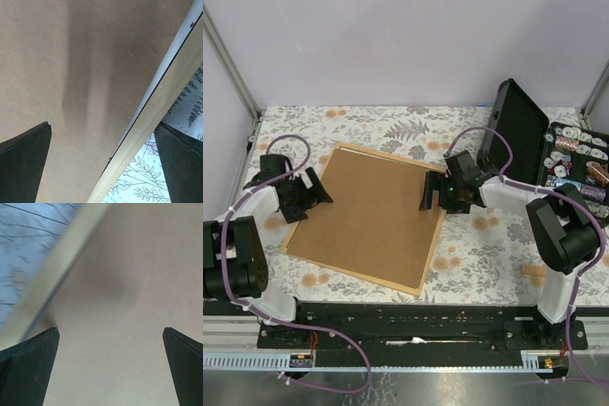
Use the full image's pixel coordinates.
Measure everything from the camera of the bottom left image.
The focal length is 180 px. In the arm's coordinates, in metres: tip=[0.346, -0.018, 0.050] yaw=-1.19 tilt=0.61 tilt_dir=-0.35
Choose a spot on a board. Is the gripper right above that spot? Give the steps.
Board: pixel (171, 275)
Going straight down, the gripper lands at: (95, 310)
Gap right in the picture ≈ 0.090 m
Gap up in the picture ≈ 0.026 m
Picture right, in the arm's axes = (cos(yaw), sin(yaw)) = (cos(-1.19), sin(-1.19)) = (0.372, -0.928)
Picture up, in the arm's axes = (-sin(yaw), cos(yaw)) = (0.928, 0.372)
Move = gap right × picture right + gap up × picture up = 0.090 × (0.372, -0.928) + 0.026 × (0.928, 0.372) = (0.058, -0.074) m
Goal = tip + move = (0.346, -0.018) + (0.058, -0.074) = (0.404, -0.092) m
Length of the move = √(0.058² + (-0.074)²) = 0.094 m
Lined up (within 0.02 m)? 0.094 ≥ 0.02, so no
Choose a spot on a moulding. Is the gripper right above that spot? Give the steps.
Moulding: pixel (53, 275)
Going straight down, the gripper lands at: (95, 310)
Gap right in the picture ≈ -0.036 m
Gap up in the picture ≈ 0.040 m
Picture right, in the arm's axes = (cos(yaw), sin(yaw)) = (cos(-1.19), sin(-1.19)) = (0.372, -0.928)
Picture up, in the arm's axes = (-sin(yaw), cos(yaw)) = (0.928, 0.372)
Move = gap right × picture right + gap up × picture up = -0.036 × (0.372, -0.928) + 0.040 × (0.928, 0.372) = (0.024, 0.048) m
Goal = tip + move = (0.346, -0.018) + (0.024, 0.048) = (0.370, 0.030) m
Length of the move = √(0.024² + 0.048²) = 0.054 m
Lined up (within 0.02 m)? 0.054 ≥ 0.02, so no
